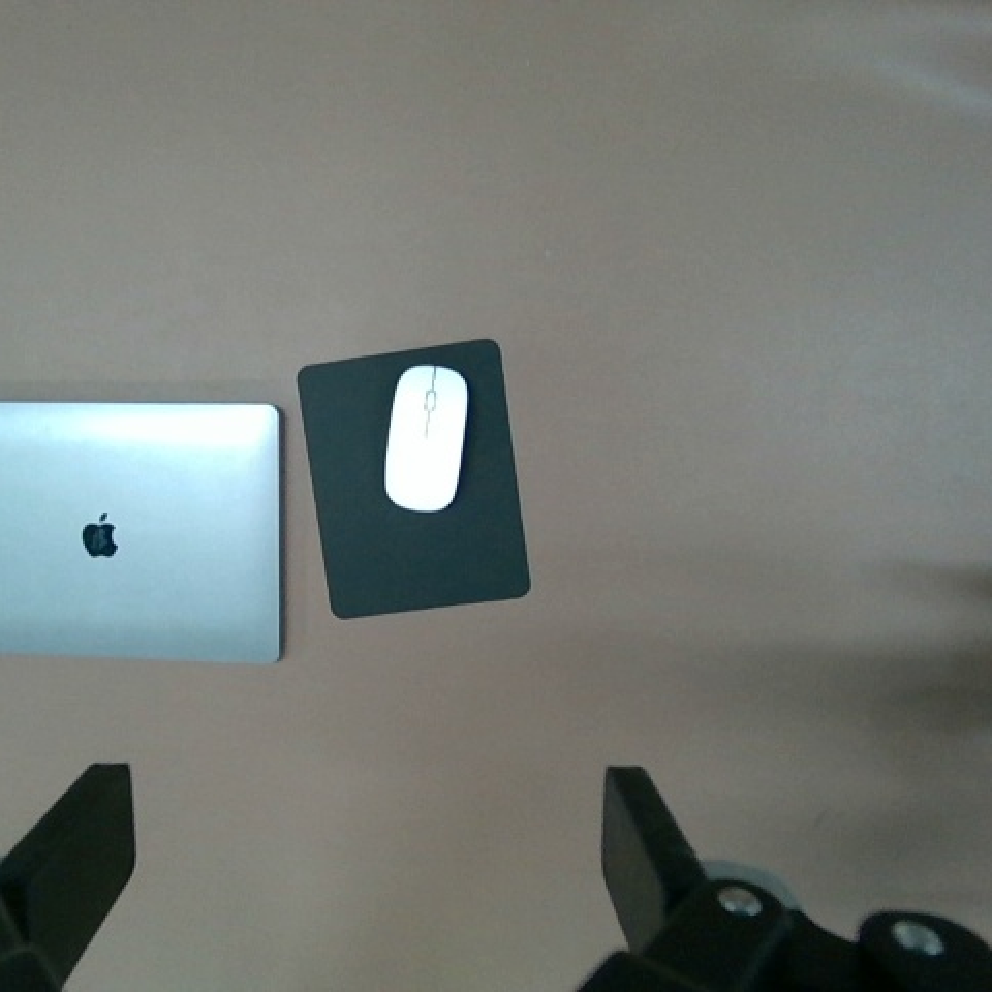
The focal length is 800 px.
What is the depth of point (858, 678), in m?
0.63
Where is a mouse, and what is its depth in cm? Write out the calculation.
Position in the image: (426, 422)
Opposite edges: (417, 511), (435, 366)
Size in the image = √((435 − 417)² + (511 − 366)²) = 146 px
True size ≈ 11.4 cm
Depth = focal length × true size / size in the image = 800 × 11.4 / 146 = 62.5 cm
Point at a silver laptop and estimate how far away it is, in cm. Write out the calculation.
Position in the image: (96, 528)
Opposite edges: (100, 653), (102, 403)
Size in the image = √((102 − 100)² + (653 − 403)²) = 250 px
True size ≈ 20.8 cm
Depth = focal length × true size / size in the image = 800 × 20.8 / 250 = 66.6 cm
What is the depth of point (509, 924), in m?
0.67
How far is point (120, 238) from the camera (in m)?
0.65
